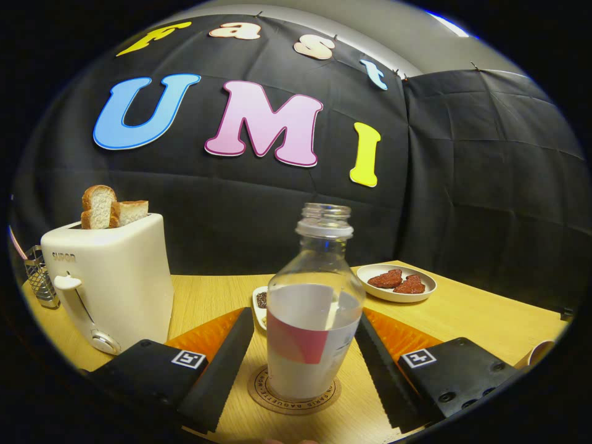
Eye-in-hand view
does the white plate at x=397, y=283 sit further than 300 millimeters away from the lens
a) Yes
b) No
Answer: a)
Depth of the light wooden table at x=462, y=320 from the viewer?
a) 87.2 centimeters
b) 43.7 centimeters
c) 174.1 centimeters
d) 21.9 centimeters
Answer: d)
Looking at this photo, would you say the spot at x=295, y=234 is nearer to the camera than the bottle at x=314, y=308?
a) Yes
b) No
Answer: b)
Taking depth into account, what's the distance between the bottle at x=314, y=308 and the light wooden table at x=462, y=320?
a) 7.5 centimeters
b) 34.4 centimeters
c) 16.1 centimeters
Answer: b)
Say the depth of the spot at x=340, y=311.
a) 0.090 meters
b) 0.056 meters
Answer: a)
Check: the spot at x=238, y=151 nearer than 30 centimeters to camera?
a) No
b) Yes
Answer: a)
